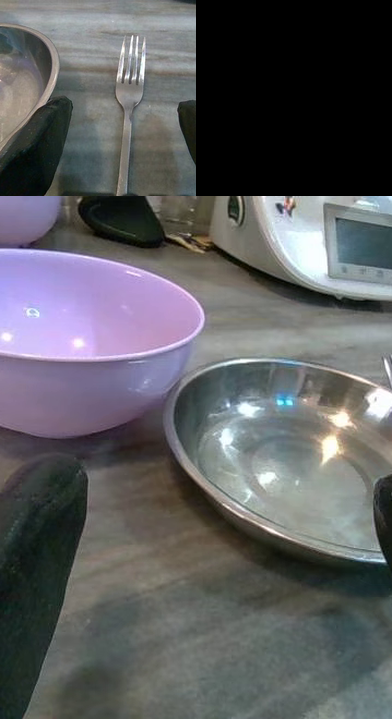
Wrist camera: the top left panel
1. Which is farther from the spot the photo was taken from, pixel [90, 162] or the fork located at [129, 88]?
fork located at [129, 88]
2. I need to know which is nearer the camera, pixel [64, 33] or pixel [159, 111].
pixel [159, 111]
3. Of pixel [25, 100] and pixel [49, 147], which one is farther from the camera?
pixel [25, 100]
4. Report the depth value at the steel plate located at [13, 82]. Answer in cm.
14.3
